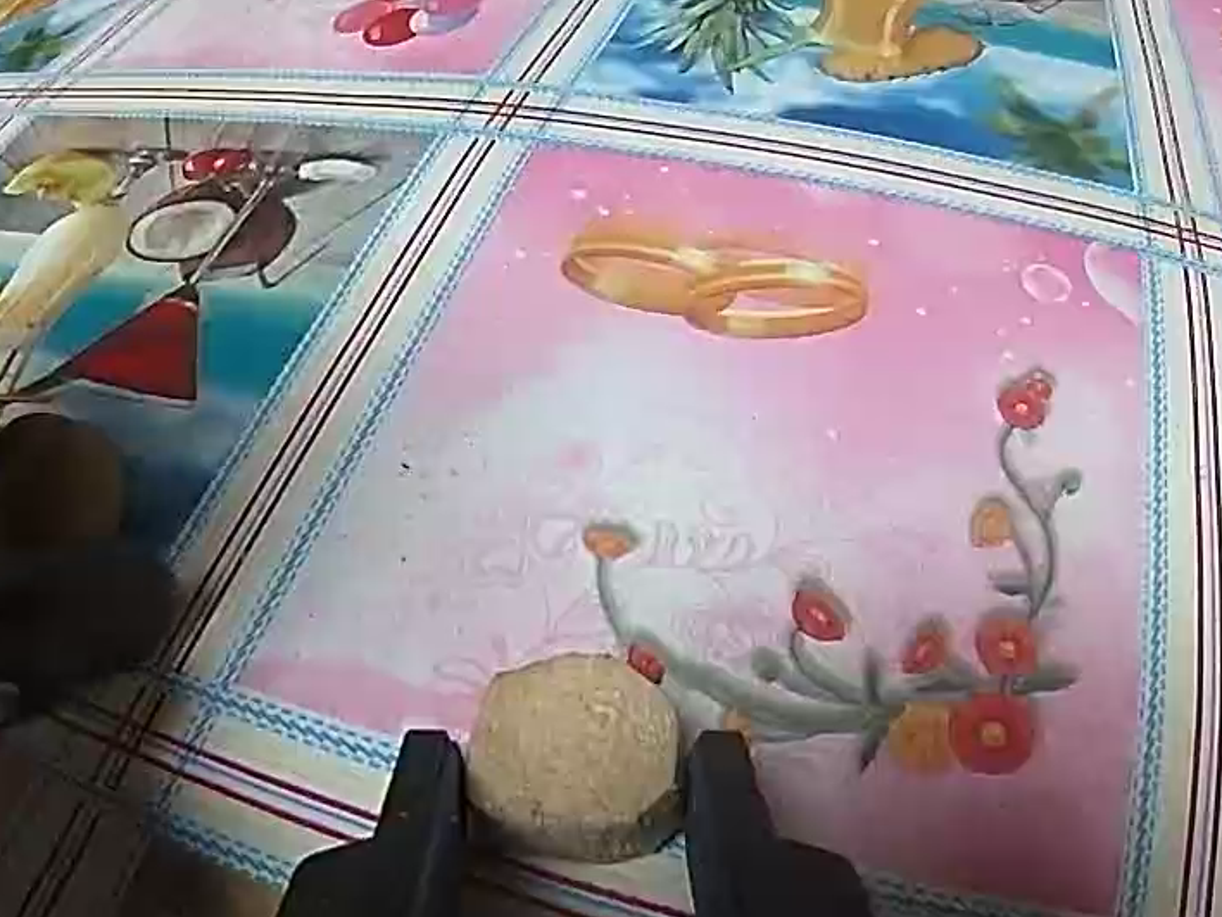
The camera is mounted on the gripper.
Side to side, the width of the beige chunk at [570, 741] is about 2.4 centimetres.
